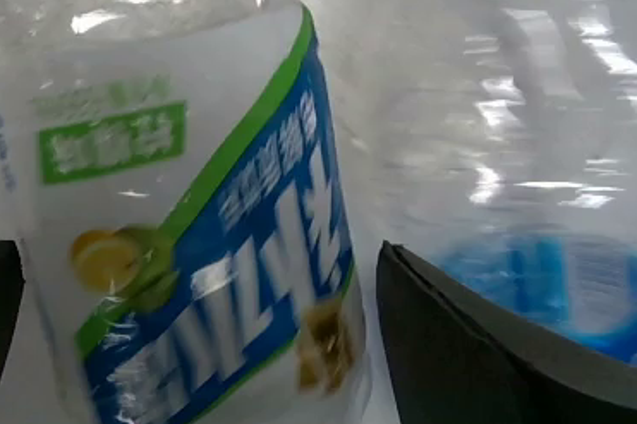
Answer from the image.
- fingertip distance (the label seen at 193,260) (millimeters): 36
